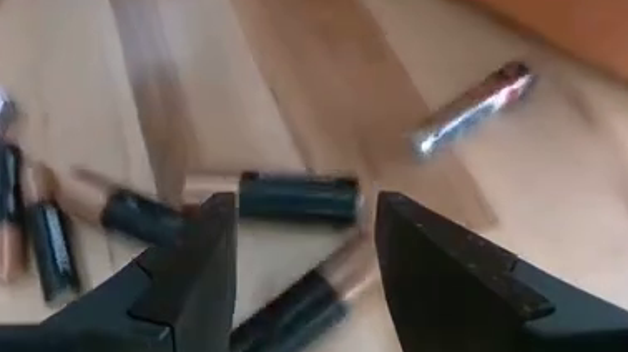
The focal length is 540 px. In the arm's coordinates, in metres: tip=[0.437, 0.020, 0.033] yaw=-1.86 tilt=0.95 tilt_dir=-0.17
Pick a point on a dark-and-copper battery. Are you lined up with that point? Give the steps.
Dark-and-copper battery: pixel (293, 304)
Going straight down, the gripper lands at: (325, 268)
Error right in the picture: about -0.008 m
Error up in the picture: about -0.009 m
Picture right, in the arm's axes = (cos(yaw), sin(yaw)) = (cos(-1.86), sin(-1.86)) = (-0.285, -0.958)
Picture up, in the arm's axes = (-sin(yaw), cos(yaw)) = (0.958, -0.285)
Move = error right * picture right + error up * picture up = -0.008 * (-0.285, -0.958) + (-0.009) * (0.958, -0.285) = (-0.006, 0.010) m
New position = tip + move = (0.437, 0.020) + (-0.006, 0.010) = (0.431, 0.030) m
Distance to move = sqrt((-0.006)^2 + 0.010^2) = 0.012 m
Lined up (within 0.02 m)? 0.012 < 0.02, so yes
